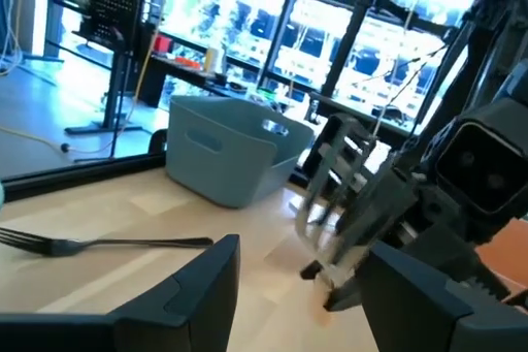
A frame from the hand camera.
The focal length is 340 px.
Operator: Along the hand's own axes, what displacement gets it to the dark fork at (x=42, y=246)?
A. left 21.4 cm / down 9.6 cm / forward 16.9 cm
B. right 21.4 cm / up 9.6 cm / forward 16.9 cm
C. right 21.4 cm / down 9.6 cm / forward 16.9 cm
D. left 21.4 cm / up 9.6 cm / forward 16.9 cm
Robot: A. left 21.4 cm / down 9.6 cm / forward 16.9 cm
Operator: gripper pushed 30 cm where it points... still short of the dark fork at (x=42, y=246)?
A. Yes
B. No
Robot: B. No
